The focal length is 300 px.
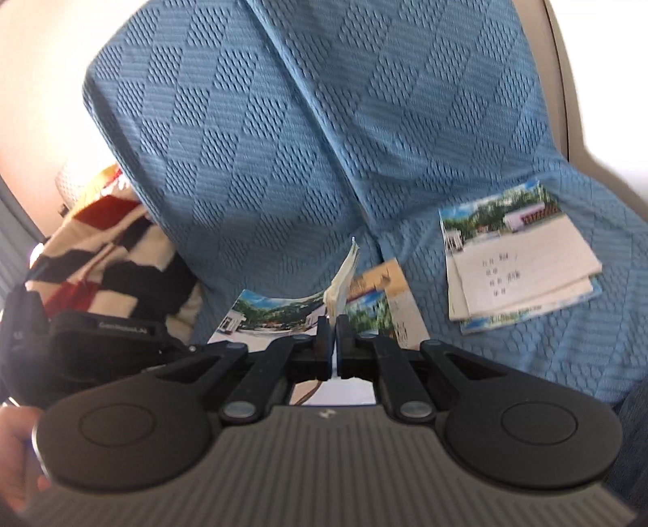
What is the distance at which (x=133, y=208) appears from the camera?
57.9cm

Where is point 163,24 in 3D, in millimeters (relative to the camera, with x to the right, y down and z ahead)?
(-250, -345, 304)

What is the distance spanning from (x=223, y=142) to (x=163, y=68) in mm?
166

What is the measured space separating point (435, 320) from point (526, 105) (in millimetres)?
358

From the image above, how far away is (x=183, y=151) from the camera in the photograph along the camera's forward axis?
0.434 meters

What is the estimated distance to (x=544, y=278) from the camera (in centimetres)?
27.1

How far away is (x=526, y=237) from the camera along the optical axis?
12.67 inches

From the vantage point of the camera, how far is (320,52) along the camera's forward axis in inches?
12.81

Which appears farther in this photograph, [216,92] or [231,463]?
[216,92]

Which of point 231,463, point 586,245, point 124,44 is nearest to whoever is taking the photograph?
point 231,463

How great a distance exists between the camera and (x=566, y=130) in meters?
0.428

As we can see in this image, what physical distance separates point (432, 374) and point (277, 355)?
46 millimetres

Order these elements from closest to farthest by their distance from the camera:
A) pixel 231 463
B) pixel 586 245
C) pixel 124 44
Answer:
pixel 231 463, pixel 586 245, pixel 124 44

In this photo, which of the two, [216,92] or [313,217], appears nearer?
[216,92]

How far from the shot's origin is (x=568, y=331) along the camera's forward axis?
0.219 metres

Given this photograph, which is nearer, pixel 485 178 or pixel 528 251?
pixel 528 251

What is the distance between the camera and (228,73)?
0.357m

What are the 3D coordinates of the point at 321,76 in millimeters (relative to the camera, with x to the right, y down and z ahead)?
(-9, -226, 340)

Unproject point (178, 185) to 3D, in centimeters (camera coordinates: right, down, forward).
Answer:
(-26.1, -11.7, 47.0)

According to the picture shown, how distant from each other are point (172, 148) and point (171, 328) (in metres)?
0.316

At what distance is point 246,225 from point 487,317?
0.401m

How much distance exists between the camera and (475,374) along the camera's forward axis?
7.1cm

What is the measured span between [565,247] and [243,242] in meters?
0.502
